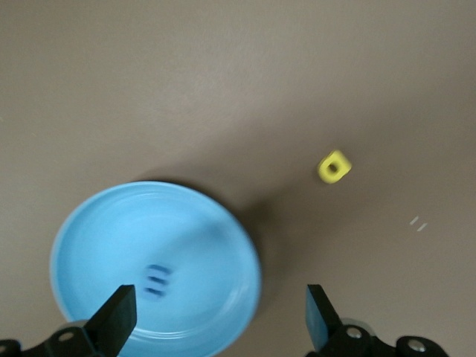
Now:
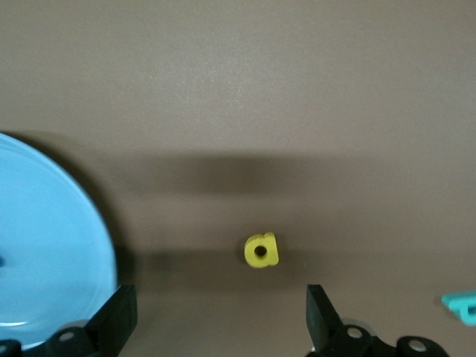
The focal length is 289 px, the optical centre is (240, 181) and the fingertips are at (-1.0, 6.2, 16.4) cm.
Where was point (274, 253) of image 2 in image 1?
[346, 163]
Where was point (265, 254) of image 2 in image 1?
[338, 167]
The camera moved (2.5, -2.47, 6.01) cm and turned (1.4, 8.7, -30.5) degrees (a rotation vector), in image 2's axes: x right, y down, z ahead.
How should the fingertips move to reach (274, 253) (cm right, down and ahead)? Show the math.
In image 1: (346, 163)
Lens distortion: small
With the camera's turn undone = (346, 163) rotated by (-1.4, -8.7, 30.5) degrees = (293, 213)
Shift in y = 213 - 253 = -40 px
Pixels from centre = 213 - 181 = 32 px
Depth = (focal length * move down - pixels from centre * move ahead) / shift = (289 * (-2.47) - 32 * 6.01) / (-40) = (-713.83 - 192.32) / (-40) = -906.15 / (-40) = 22.7 cm
Right of the camera = (x - centre x) * depth / focal length = (274 - 240) * 22.7 / 289 = 2.7 cm
Down from the camera = (y - centre y) * depth / focal length = (253 - 181) * 22.7 / 289 = 5.7 cm
From the fingertips = (right, down, depth) - fingertips = (2.7, 5.7, 22.7) - (-1.0, 6.2, 16.4) = (3.7, -0.5, 6.3) cm
Would the fingertips close on that exact spot? no
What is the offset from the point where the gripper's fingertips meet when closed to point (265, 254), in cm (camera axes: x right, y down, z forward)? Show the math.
In image 1: (338, 167)
Lens distortion: small
With the camera's turn undone = (338, 167) rotated by (-1.4, -8.7, 30.5) degrees = (285, 213)
Shift in y = 213 - 254 = -41 px
Pixels from centre = 213 - 181 = 32 px
Depth = (focal length * move down - pixels from centre * move ahead) / shift = (289 * (-2.47) - 32 * 6.01) / (-41) = (-713.83 - 192.32) / (-41) = -906.15 / (-41) = 22.1 cm
Right of the camera = (x - centre x) * depth / focal length = (265 - 240) * 22.1 / 289 = 1.9 cm
Down from the camera = (y - centre y) * depth / focal length = (254 - 181) * 22.1 / 289 = 5.6 cm
From the fingertips = (right, down, depth) - fingertips = (1.9, 5.6, 22.1) - (-1.0, 6.2, 16.4) = (2.9, -0.6, 5.7) cm
Would the fingertips close on that exact spot? no
